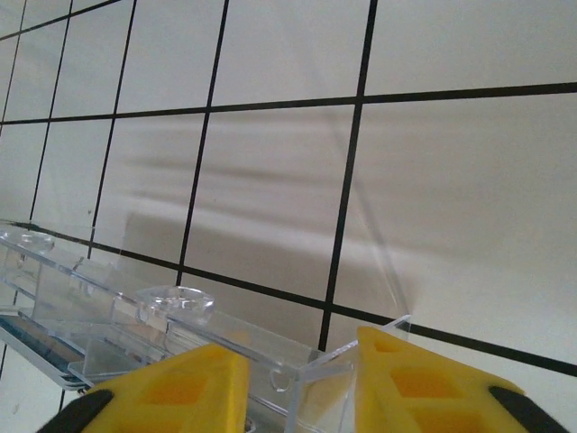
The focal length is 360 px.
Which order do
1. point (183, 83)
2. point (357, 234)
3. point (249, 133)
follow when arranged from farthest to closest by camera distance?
point (183, 83) → point (249, 133) → point (357, 234)

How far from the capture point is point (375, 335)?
0.085 meters

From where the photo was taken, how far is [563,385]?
0.395ft

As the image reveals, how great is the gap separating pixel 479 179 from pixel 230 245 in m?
0.128

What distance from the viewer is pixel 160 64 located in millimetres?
251

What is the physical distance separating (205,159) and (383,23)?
0.122 m

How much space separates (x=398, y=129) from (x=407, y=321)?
8.4 cm

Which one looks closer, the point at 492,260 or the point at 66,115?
the point at 492,260

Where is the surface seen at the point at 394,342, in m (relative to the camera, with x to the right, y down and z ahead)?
(0.024, 0.028, 0.081)

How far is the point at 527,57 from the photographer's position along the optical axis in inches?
5.40

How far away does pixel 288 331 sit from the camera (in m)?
0.176

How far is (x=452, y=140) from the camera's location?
14.8cm

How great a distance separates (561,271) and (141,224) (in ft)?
0.752

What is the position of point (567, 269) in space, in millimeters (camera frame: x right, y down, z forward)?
(98, 17, 123)

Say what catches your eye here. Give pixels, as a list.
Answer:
- clear plastic card holder (136, 311)

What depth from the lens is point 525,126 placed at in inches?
5.32

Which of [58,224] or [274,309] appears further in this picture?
[58,224]

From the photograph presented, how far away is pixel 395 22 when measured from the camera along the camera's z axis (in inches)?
6.55
